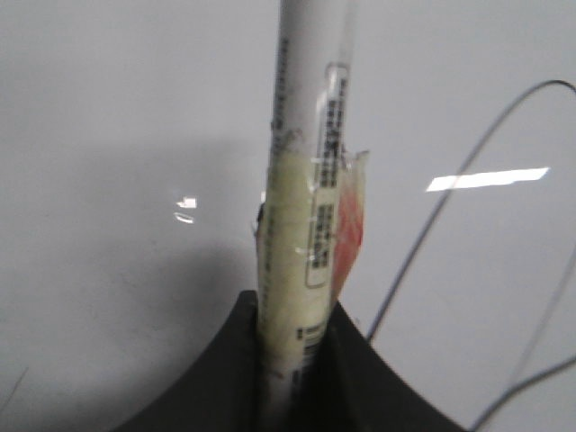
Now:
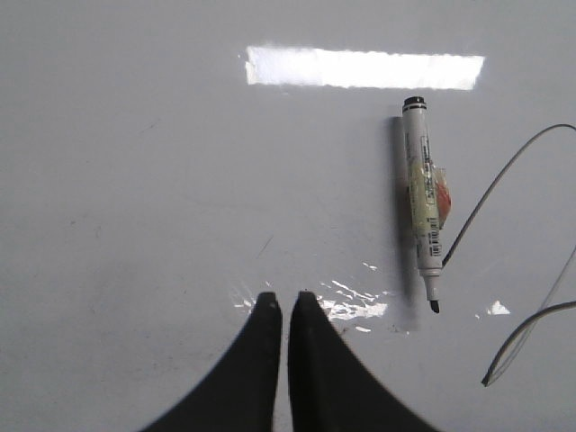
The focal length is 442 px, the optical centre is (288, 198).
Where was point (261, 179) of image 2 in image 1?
out of view
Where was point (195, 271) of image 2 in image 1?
out of view
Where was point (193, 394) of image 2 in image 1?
on the gripper
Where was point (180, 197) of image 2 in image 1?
out of view
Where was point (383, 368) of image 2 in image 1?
out of view
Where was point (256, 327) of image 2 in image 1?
on the gripper
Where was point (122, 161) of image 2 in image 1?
out of view
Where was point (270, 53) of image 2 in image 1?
out of view
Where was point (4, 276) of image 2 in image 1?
out of view
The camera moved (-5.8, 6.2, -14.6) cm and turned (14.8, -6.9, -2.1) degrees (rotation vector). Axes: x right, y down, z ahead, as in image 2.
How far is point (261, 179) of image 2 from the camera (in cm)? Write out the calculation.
Match in image 1: out of view, so can't triangulate
Depth ≈ 28.1 cm
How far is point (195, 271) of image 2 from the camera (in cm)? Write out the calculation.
Match in image 1: out of view, so can't triangulate
Depth ≈ 26.6 cm
